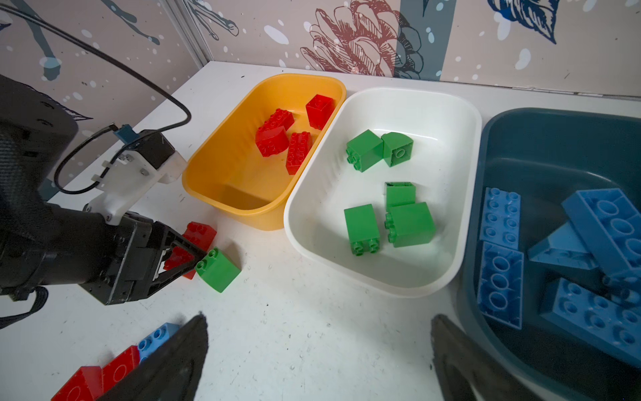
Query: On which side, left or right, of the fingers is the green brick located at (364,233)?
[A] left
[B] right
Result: B
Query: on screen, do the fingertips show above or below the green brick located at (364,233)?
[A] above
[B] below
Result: B
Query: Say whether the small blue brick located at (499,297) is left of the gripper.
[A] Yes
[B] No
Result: B
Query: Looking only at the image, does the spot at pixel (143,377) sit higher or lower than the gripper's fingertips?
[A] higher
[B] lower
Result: B
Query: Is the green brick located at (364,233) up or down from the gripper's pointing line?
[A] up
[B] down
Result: B
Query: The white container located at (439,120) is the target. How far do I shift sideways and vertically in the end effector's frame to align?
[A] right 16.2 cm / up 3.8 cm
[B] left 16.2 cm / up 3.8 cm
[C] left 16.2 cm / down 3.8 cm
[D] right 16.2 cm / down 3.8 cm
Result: A
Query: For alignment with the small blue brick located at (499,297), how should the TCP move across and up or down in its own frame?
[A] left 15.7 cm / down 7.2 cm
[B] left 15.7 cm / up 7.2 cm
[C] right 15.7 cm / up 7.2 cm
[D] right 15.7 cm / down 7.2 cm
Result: D
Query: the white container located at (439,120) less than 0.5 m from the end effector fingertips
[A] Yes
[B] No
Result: A
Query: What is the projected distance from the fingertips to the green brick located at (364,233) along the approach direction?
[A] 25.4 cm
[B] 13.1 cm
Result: B
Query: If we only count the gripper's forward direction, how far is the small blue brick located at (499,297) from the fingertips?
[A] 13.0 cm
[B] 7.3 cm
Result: B
